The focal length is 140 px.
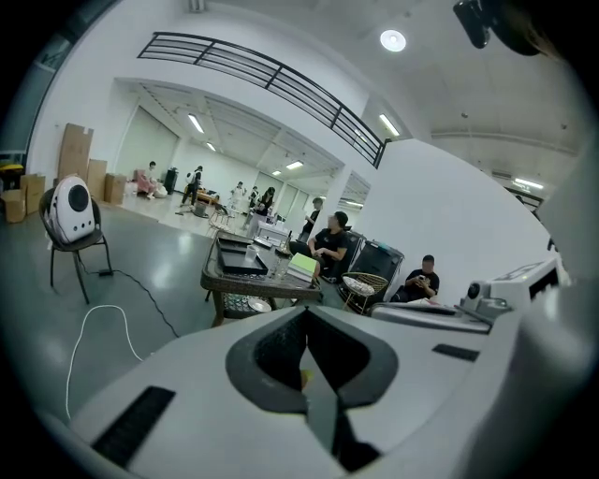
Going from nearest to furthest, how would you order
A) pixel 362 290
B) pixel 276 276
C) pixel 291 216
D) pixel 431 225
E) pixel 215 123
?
pixel 276 276 → pixel 291 216 → pixel 362 290 → pixel 431 225 → pixel 215 123

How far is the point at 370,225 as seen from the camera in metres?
3.047

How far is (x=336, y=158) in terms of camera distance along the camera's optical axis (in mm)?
2760

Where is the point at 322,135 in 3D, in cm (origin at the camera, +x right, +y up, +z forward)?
(42.1, 205.9, 241.6)

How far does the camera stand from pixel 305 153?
11.739ft

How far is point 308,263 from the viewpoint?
942mm

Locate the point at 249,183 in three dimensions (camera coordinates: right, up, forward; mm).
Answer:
(-2129, 2274, 5412)

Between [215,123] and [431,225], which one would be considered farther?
[215,123]

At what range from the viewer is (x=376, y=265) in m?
1.897

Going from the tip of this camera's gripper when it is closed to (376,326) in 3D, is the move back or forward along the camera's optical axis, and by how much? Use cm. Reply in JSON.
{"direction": "back", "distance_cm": 4.2}

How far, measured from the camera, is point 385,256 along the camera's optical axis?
1.821 meters

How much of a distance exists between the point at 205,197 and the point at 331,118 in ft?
16.588

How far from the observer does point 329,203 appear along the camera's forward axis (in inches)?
117.33

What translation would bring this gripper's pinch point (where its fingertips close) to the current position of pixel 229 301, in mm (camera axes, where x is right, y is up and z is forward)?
(-476, -360, 716)

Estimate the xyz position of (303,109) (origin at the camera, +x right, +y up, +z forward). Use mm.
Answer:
(48, 2468, 2142)

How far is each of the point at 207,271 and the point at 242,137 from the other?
179.07 inches

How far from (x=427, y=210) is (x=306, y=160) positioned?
343.5cm

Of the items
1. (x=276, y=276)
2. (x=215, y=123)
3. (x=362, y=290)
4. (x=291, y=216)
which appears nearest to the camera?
(x=276, y=276)

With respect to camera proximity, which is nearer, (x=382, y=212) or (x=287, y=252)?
(x=287, y=252)

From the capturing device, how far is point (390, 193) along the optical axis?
2.778m

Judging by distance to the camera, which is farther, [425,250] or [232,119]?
[232,119]

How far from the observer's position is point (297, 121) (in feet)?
7.044

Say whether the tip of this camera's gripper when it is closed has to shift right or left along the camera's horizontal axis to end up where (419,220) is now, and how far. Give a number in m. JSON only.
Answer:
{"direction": "right", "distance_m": 2.165}

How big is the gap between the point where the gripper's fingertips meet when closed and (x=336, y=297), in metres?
2.315

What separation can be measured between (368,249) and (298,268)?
5.417ft

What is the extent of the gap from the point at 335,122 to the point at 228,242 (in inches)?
129.77

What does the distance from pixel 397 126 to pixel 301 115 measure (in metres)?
3.318
